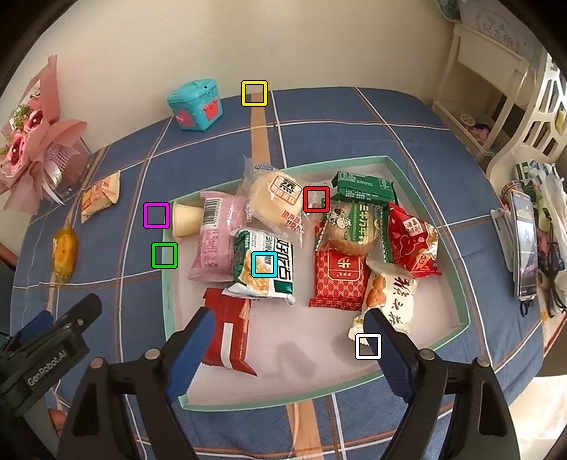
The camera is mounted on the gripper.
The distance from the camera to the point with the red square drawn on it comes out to 0.221 m.
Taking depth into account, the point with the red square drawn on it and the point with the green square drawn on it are 0.171 m apart.
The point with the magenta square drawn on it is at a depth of 0.260 m.
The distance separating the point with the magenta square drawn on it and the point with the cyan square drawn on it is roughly 0.190 m.
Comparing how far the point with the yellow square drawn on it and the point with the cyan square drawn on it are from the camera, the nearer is the point with the cyan square drawn on it.
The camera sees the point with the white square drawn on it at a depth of 0.181 m.
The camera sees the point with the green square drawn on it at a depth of 0.205 m.
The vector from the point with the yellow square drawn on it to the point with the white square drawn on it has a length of 0.511 m.
